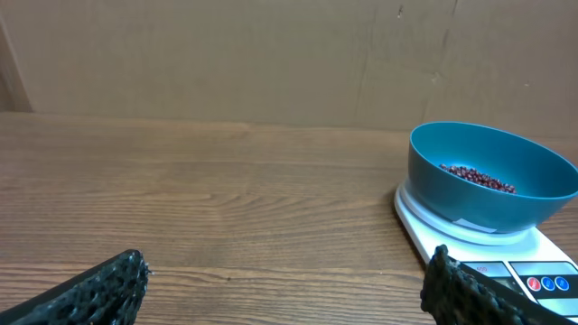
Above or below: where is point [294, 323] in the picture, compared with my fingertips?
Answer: Below
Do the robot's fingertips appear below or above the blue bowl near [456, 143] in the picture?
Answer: Below
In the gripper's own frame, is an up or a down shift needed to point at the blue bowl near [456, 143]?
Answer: Down
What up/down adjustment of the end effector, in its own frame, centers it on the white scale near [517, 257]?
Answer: 14.8 centimetres down
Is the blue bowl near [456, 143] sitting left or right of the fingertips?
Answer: Right
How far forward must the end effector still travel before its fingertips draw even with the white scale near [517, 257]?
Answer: ~15.7 centimetres
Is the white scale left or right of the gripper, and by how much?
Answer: 23.5 centimetres to the right
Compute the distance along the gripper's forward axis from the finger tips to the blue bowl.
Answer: ~30.3 centimetres
